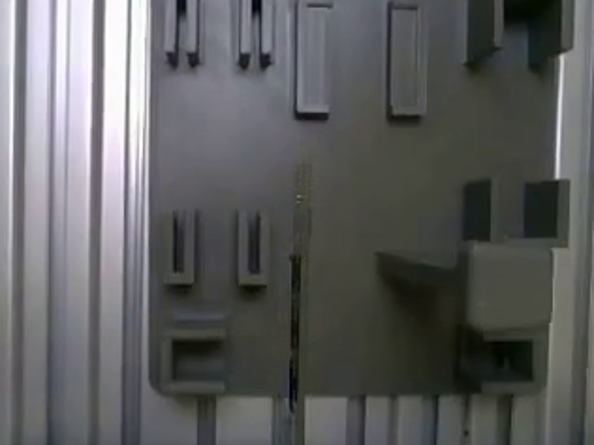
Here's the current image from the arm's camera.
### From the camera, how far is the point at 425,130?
About 0.387 meters

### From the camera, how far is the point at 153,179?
About 0.371 meters

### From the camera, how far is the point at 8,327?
About 0.368 meters

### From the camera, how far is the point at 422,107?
About 0.378 meters

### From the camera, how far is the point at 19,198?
About 0.372 meters

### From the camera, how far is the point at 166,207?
About 0.370 meters

